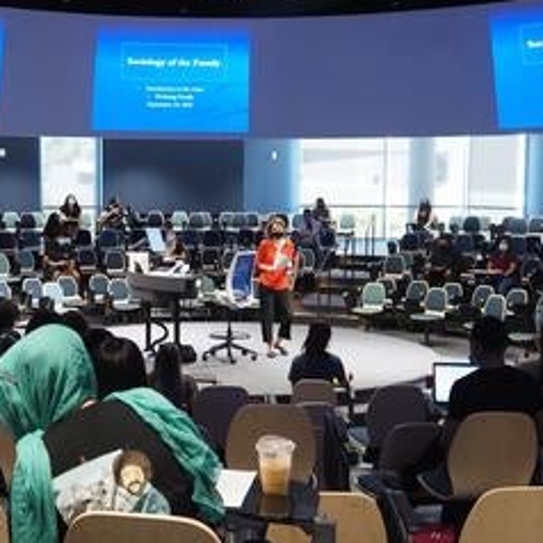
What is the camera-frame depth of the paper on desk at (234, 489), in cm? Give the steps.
Edge pixels: (216, 481), (255, 481)
Physical size parallel to the image plane ≈ 11.5 cm
Size in the image = 255 - 216 = 39 px
Focal length ≈ 980 px
Distance from the camera = focal length * physical size / size in the image = 980 * 11.5 / 39 = 289.0 cm
